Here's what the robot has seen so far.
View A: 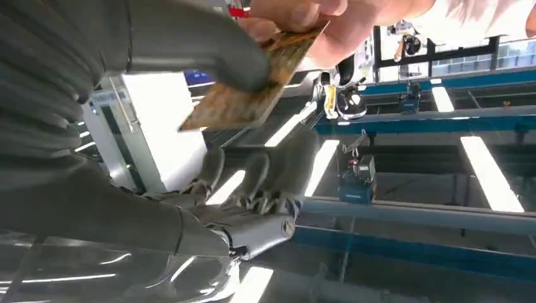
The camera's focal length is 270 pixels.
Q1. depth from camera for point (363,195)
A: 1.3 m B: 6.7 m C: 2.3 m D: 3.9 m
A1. C

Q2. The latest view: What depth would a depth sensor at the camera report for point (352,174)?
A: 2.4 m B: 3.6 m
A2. A

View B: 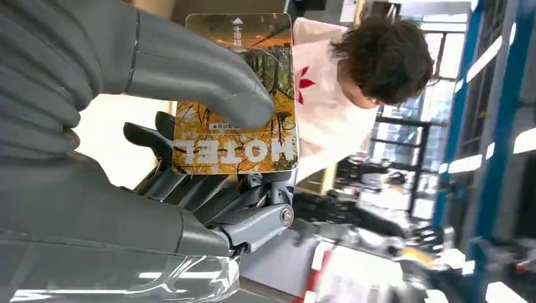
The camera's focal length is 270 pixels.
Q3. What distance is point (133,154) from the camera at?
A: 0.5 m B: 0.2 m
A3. A

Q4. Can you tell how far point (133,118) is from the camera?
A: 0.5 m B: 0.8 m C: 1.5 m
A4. A

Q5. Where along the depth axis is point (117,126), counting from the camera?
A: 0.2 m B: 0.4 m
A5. B

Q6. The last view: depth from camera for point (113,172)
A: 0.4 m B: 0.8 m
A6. A

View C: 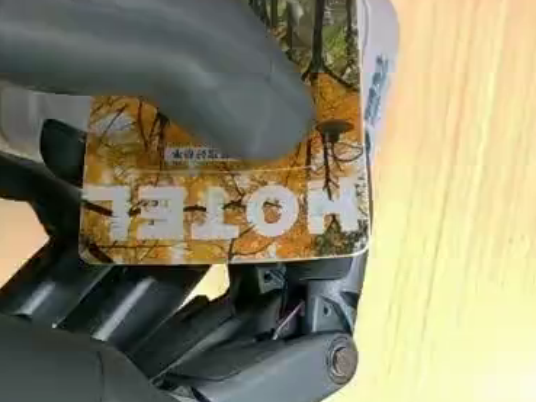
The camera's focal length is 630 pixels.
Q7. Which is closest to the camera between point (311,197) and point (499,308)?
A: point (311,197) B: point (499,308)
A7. A

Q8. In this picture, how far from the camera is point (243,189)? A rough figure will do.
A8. 0.1 m

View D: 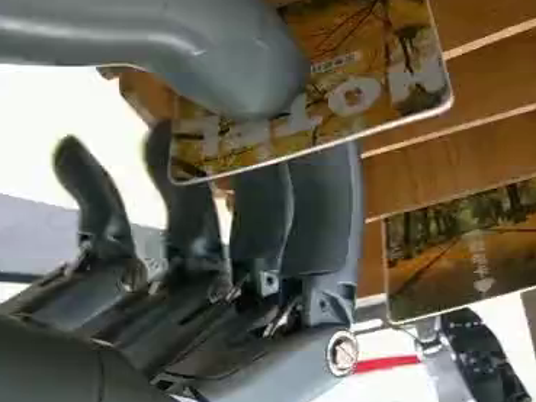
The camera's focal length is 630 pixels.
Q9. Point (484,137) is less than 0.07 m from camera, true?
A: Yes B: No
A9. B

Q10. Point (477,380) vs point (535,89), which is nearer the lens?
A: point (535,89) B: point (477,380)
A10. A

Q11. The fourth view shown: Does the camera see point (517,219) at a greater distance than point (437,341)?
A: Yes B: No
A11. B

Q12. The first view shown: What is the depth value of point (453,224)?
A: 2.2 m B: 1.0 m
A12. A

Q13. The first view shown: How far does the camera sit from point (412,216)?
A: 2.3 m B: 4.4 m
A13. A

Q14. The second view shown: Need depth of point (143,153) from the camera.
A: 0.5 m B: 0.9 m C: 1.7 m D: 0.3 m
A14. A

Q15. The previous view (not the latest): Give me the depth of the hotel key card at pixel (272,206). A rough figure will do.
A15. 0.1 m

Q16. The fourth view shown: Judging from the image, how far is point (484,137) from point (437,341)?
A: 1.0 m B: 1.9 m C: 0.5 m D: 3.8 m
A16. B

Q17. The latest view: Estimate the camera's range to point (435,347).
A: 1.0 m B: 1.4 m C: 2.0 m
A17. C

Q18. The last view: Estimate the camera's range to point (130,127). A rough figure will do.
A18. 0.4 m

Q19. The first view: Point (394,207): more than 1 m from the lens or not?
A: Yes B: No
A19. A

